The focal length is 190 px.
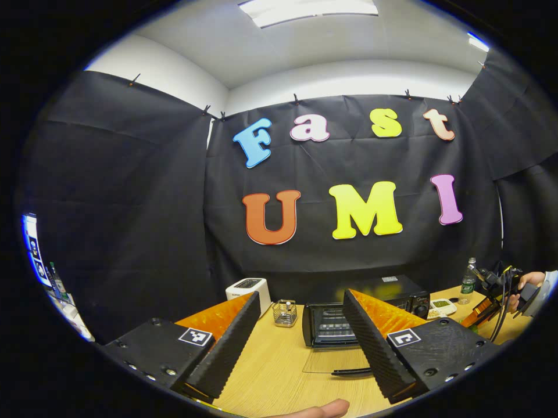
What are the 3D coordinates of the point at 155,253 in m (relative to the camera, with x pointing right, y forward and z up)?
(-0.586, 0.703, -0.228)

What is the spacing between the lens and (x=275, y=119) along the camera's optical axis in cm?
103.0

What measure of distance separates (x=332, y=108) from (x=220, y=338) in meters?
1.222

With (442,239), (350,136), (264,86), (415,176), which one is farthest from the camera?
(264,86)

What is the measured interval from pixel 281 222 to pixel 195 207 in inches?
18.43

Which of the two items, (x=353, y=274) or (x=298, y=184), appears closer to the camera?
(x=353, y=274)

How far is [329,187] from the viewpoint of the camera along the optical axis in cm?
86.1

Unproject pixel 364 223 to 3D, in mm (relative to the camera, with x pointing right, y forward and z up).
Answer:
(375, 757, -72)

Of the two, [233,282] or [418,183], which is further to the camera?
[233,282]

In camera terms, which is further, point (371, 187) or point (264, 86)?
point (264, 86)

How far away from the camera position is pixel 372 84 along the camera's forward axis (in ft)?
3.133

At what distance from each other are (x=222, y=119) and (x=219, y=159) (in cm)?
40.0

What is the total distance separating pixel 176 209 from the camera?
33.02 inches

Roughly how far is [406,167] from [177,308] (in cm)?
140.4

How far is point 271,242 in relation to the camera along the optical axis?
87.1 centimetres

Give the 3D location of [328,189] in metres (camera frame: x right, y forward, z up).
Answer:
(0.233, 0.861, 0.107)

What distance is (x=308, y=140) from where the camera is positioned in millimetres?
948

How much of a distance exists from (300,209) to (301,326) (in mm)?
583

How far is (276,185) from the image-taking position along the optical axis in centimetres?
94.6

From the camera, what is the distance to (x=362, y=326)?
85mm

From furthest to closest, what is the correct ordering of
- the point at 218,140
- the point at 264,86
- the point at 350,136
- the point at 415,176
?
the point at 264,86 → the point at 218,140 → the point at 350,136 → the point at 415,176

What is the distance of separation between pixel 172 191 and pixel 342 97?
1177mm

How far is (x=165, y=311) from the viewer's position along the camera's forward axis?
64.3cm
